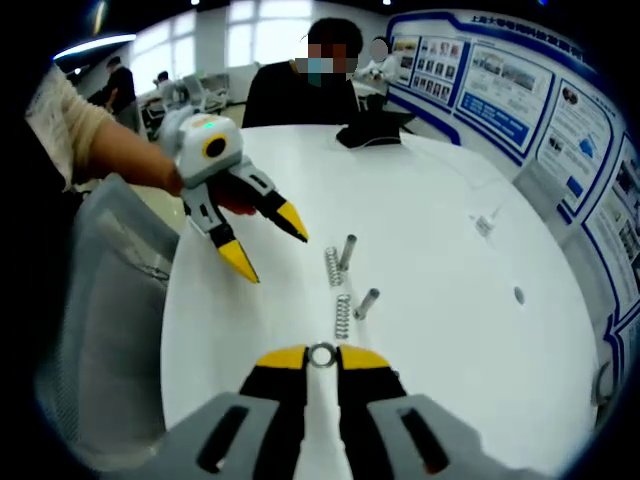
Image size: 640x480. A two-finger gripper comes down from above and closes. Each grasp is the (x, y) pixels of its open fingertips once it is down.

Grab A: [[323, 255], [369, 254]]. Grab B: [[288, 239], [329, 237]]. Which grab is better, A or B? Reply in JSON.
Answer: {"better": "A", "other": "misses"}

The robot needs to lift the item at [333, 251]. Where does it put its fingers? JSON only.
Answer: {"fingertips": [[330, 239], [346, 274]]}

